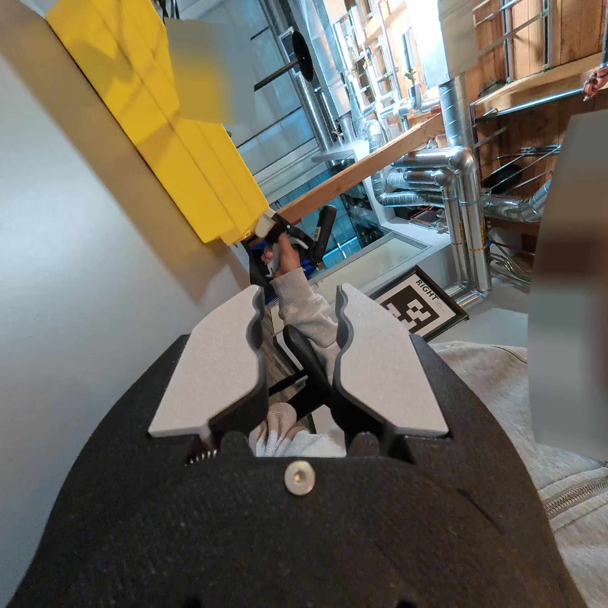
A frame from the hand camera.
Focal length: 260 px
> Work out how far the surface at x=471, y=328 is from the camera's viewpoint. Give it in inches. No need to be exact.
Close to 111 in.
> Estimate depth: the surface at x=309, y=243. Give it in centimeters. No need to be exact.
The surface at x=309, y=243 sits about 53 cm away.
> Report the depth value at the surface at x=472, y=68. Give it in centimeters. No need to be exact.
Roughly 251 cm.
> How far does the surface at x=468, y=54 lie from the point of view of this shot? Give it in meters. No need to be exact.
It's 2.03 m away.
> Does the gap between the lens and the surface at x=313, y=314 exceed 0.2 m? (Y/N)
Y
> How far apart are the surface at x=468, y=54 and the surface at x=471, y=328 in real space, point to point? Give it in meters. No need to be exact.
Estimated: 2.45 m.
